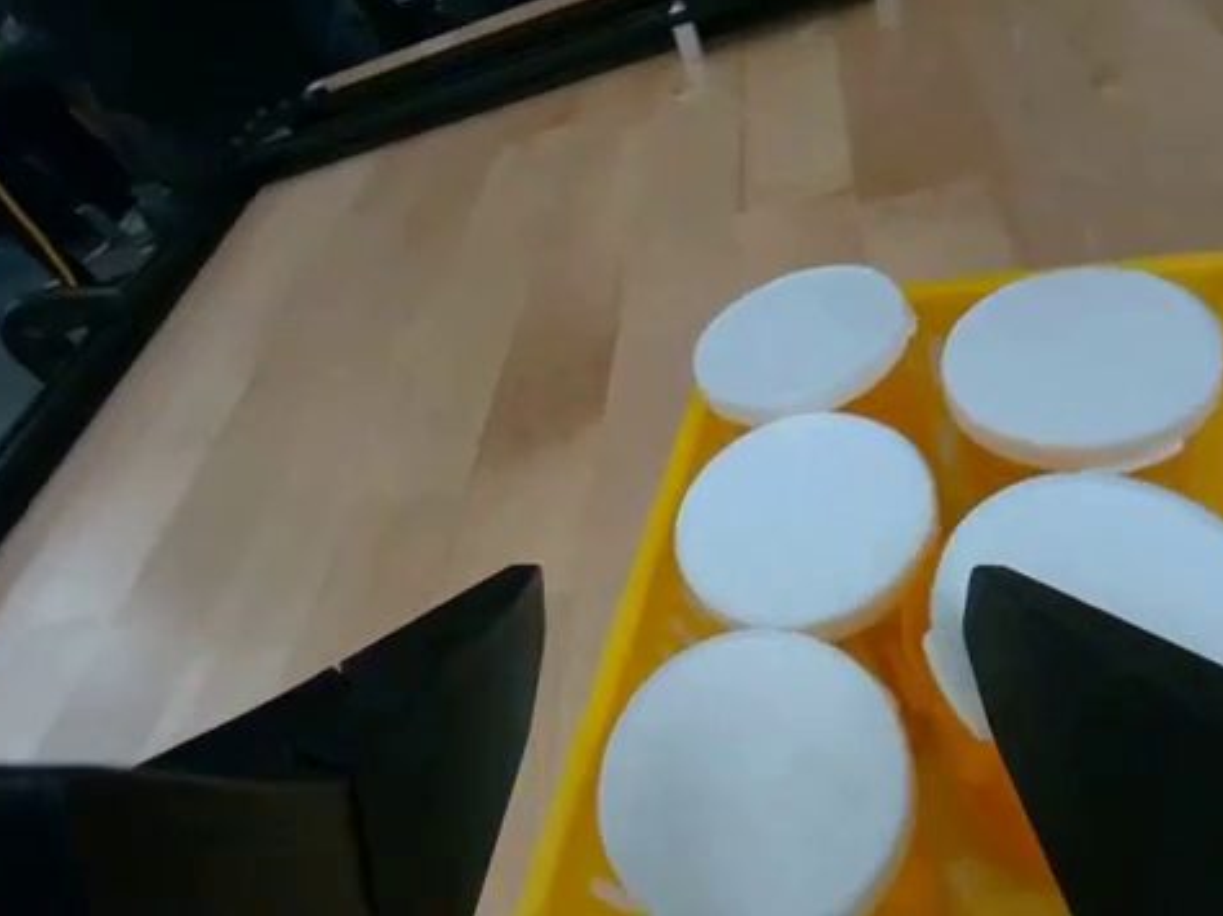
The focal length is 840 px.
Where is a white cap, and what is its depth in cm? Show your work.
Pixel: (757, 772)
Edge pixels: (599, 774), (912, 774)
Size in the image = 912 - 599 = 313 px
Physical size ≈ 4.4 cm
Depth = focal length * physical size / size in the image = 840 * 4.4 / 313 = 11.8 cm
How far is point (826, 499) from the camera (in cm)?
14.2
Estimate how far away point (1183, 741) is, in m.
0.073
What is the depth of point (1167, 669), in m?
0.077
